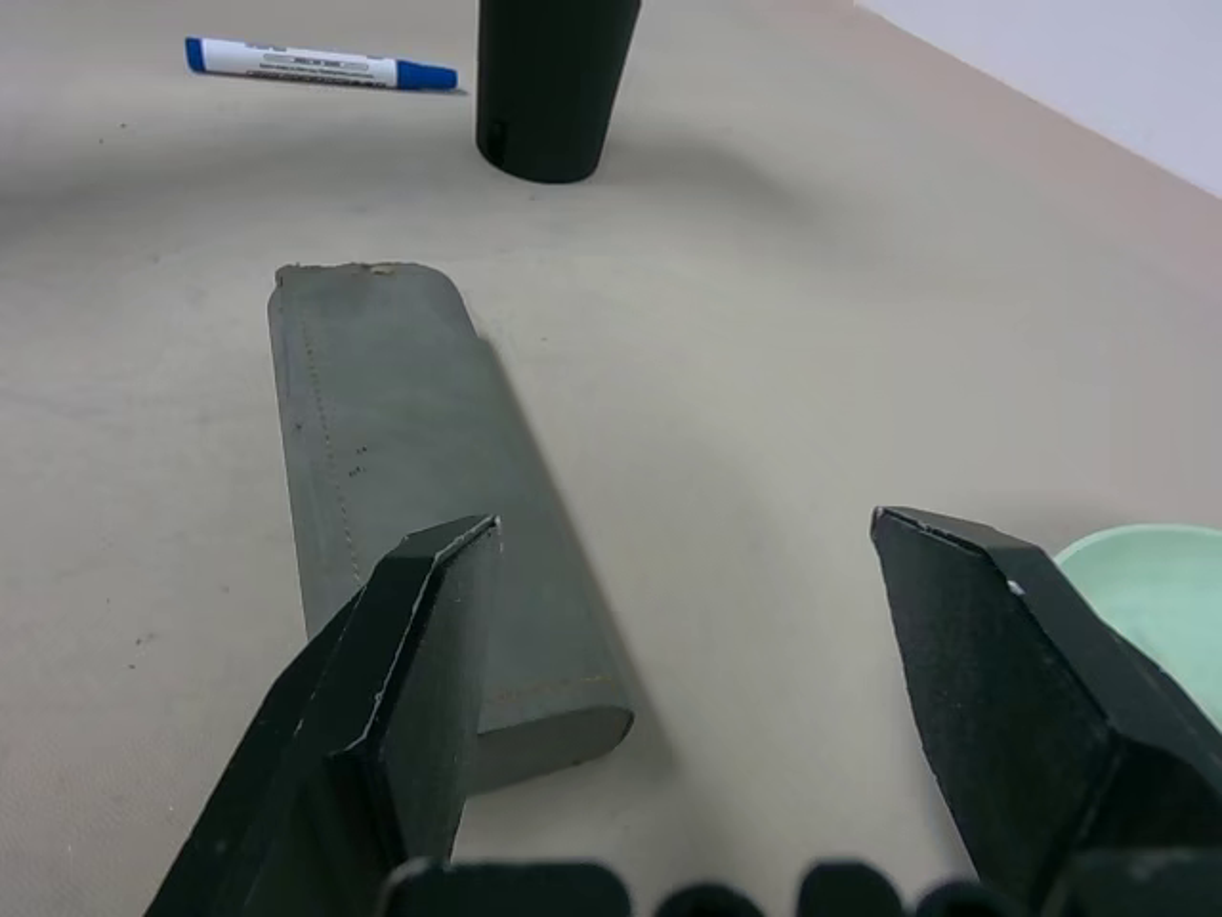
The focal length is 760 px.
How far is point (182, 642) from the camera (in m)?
0.162
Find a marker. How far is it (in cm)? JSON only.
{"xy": [319, 63], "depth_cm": 35.3}
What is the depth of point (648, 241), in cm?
31.7
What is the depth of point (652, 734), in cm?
16.8
